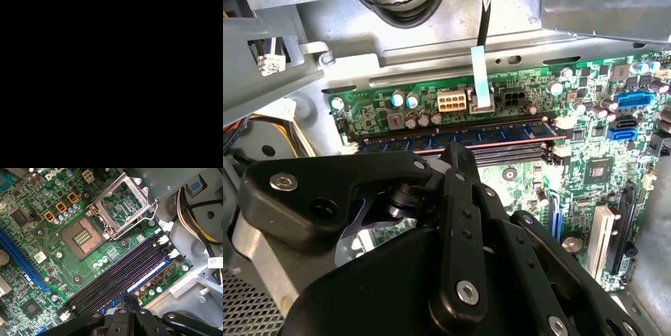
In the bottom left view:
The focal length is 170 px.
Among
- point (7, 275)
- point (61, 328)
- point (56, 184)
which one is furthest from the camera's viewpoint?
point (7, 275)

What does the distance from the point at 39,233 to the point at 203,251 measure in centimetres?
21.7

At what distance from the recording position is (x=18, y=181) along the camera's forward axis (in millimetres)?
207

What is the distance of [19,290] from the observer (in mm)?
220

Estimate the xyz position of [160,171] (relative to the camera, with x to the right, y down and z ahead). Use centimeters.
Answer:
(4.0, -6.5, 13.0)

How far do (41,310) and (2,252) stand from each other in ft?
0.294

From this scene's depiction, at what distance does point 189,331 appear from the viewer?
0.297 ft

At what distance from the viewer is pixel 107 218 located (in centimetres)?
20.1

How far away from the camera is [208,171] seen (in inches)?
8.20

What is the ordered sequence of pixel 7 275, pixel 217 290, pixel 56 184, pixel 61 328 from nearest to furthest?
pixel 61 328 < pixel 217 290 < pixel 56 184 < pixel 7 275

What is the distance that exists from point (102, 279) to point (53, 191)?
0.414 feet

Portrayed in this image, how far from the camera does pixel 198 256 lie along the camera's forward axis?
22.0cm

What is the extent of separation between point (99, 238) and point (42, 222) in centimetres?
7.4

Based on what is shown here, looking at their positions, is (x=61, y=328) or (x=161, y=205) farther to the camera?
(x=161, y=205)

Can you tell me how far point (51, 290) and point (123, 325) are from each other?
0.504 ft

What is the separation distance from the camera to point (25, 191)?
0.683ft

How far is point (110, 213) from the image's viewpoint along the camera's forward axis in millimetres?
208

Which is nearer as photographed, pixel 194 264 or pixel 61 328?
pixel 61 328

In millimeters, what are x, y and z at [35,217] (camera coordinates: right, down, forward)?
(-92, -41, 203)

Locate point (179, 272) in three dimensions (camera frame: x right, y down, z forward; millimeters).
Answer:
(88, 26, 213)

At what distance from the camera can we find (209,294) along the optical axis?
23.0 cm

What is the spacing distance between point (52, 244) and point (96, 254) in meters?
0.058
